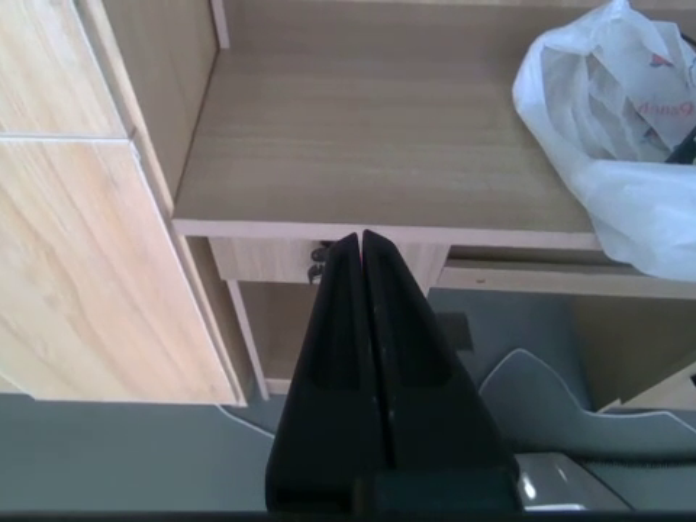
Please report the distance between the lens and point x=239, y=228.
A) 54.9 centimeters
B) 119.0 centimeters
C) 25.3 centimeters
A
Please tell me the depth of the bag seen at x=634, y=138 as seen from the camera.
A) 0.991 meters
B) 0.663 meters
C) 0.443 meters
B
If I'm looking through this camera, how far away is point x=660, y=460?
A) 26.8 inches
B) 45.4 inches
B
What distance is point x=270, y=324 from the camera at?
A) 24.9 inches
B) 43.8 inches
B
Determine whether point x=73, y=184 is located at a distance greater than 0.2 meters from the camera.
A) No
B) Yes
B
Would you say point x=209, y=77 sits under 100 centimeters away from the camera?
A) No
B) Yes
B
